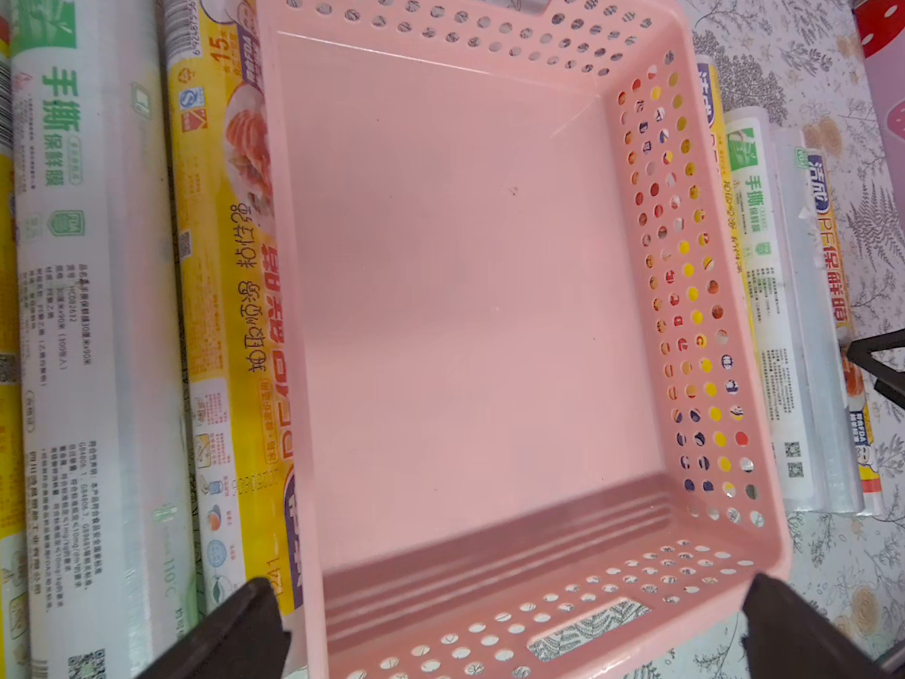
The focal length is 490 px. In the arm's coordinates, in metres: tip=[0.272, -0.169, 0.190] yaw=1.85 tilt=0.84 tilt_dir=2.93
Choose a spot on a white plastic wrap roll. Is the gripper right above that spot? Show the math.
White plastic wrap roll: at (114, 608)
Going straight down, the gripper lands at: (358, 503)
Error right in the picture ≈ -0.086 m
Error up in the picture ≈ -0.024 m
Picture right, in the arm's axes = (cos(yaw), sin(yaw)) = (cos(1.85), sin(1.85)) = (-0.276, 0.961)
Picture up, in the arm's axes = (-sin(yaw), cos(yaw)) = (-0.961, -0.276)
Move = error right × picture right + error up × picture up = -0.086 × (-0.276, 0.961) + (-0.024) × (-0.961, -0.276) = (0.047, -0.076) m
Target = tip + move = (0.272, -0.169) + (0.047, -0.076) = (0.319, -0.245) m
Distance to move = √(0.047² + (-0.076)²) = 0.089 m
Lined up (within 0.02 m)? 0.089 ≥ 0.02, so no
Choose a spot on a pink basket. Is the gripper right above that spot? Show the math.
Pink basket: at (540, 488)
Going straight down, the gripper lands at: (358, 503)
Error right in the picture ≈ 0.108 m
Error up in the picture ≈ 0.002 m
Picture right, in the arm's axes = (cos(yaw), sin(yaw)) = (cos(1.85), sin(1.85)) = (-0.276, 0.961)
Picture up, in the arm's axes = (-sin(yaw), cos(yaw)) = (-0.961, -0.276)
Move = error right × picture right + error up × picture up = 0.108 × (-0.276, 0.961) + 0.002 × (-0.961, -0.276) = (-0.032, 0.103) m
Target = tip + move = (0.272, -0.169) + (-0.032, 0.103) = (0.240, -0.066) m
Distance to move = √((-0.032)² + 0.103²) = 0.108 m
Lined up (within 0.02 m)? 0.108 ≥ 0.02, so no
